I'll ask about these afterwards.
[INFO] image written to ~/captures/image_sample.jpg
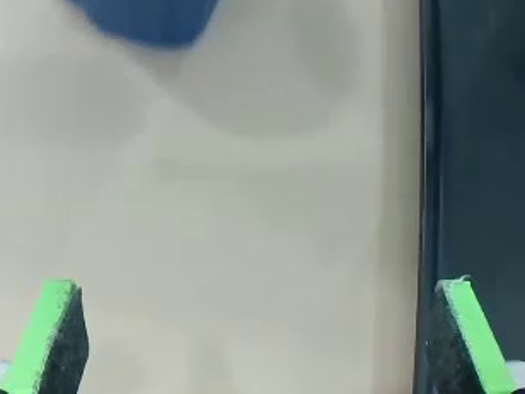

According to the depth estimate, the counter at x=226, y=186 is 248 mm from the camera.
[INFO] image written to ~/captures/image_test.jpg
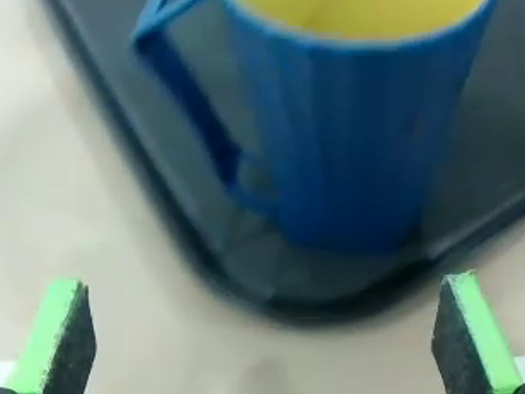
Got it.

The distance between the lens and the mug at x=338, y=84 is 153 mm.
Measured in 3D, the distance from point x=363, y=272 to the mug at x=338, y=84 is 103 mm.
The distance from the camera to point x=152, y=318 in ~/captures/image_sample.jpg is 239 mm.
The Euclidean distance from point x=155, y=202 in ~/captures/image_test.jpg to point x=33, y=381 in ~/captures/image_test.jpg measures 160 mm.
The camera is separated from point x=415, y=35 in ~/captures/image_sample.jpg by 267 mm.
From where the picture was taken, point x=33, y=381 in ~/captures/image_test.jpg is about 97 mm away.
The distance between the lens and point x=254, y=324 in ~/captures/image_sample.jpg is 245 mm.
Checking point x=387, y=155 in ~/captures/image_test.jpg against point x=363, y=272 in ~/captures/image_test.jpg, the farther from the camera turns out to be point x=363, y=272 in ~/captures/image_test.jpg.
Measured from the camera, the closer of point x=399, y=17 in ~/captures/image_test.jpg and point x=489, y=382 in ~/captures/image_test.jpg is point x=489, y=382 in ~/captures/image_test.jpg.
